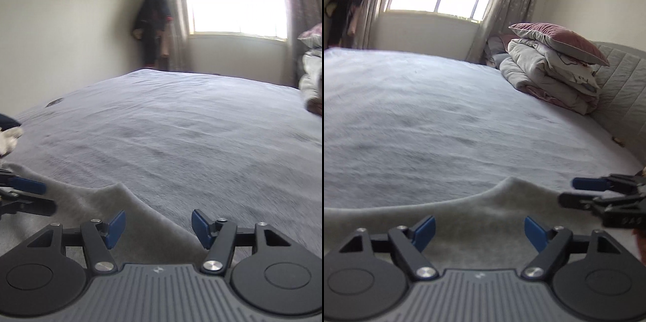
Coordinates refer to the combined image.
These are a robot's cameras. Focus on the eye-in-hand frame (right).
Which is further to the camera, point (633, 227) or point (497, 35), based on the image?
point (497, 35)

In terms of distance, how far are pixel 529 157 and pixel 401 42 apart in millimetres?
2427

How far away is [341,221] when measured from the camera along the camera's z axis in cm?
12.2

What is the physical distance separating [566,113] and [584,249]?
2.948ft

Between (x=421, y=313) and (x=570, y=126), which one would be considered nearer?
(x=421, y=313)

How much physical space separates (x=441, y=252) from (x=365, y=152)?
18.5 centimetres

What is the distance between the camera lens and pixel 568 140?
535mm

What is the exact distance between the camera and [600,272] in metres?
0.050

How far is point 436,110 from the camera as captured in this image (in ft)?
1.361

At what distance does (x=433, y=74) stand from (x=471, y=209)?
0.717 metres

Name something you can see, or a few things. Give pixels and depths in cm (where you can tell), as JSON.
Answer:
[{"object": "bed", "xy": [422, 118], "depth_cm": 36.2}, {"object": "light grey garment", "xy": [456, 212], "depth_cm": 19.0}, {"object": "mauve pillow", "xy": [561, 41], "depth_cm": 69.1}, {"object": "quilted headboard", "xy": [635, 94]}]

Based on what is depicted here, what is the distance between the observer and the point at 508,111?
1.866ft

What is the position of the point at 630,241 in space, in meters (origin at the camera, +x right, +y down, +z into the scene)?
(0.274, 0.142, 0.241)

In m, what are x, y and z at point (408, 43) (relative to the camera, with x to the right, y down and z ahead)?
(-0.965, -1.534, 1.893)

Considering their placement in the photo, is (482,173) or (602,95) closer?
(482,173)

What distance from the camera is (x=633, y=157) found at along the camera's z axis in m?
0.717

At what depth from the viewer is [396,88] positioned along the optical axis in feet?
1.547

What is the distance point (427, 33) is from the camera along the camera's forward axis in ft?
6.187
